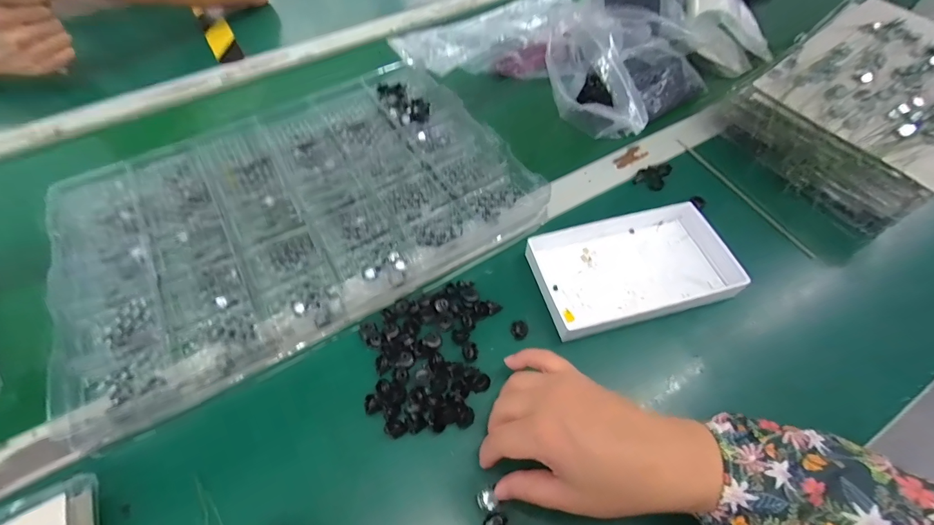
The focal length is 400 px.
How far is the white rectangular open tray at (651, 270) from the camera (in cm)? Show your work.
Endpoints: (540, 290), (724, 241)
Actual size ≈ 18.3 cm
Size in pixels = √((724 − 540)² + (290 − 241)²) = 190 px
Distance from the camera = focal length × actual size / size in pixels = 400 × 18.3 / 190 = 38.5 cm
